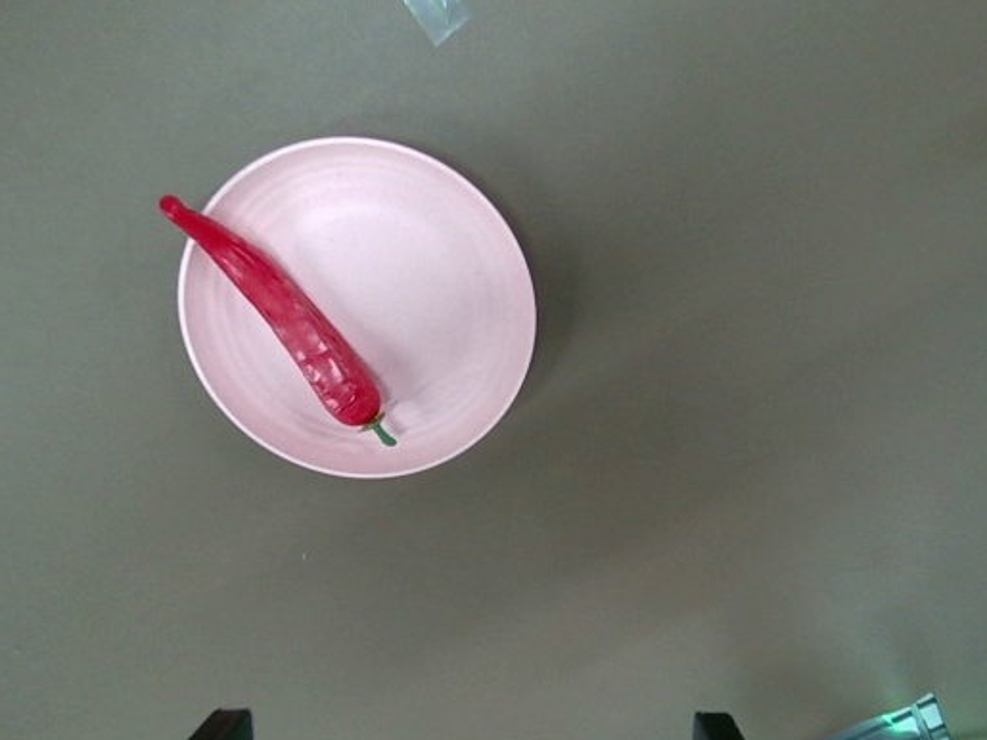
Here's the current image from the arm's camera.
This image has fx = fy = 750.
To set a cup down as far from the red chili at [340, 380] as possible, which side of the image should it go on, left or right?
right
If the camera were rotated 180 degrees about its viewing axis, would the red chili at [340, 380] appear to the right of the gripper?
yes
